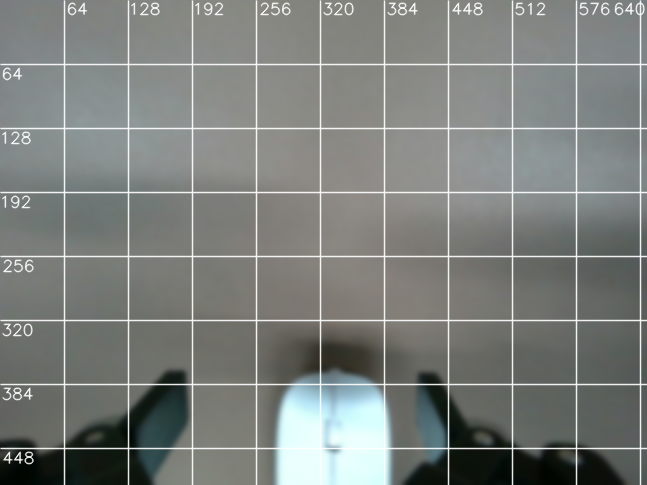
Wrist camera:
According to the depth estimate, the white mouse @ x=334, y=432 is 19 centimeters from the camera.
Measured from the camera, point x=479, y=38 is 18 centimeters away.
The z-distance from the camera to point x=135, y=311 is 21 centimeters.
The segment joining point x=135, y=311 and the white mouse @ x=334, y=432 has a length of 12 centimeters.
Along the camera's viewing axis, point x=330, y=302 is 20 centimeters out.
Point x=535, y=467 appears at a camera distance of 10 centimeters.
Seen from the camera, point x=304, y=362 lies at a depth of 21 centimeters.
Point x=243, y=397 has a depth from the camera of 21 centimeters.
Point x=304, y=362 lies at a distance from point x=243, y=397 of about 4 centimeters.
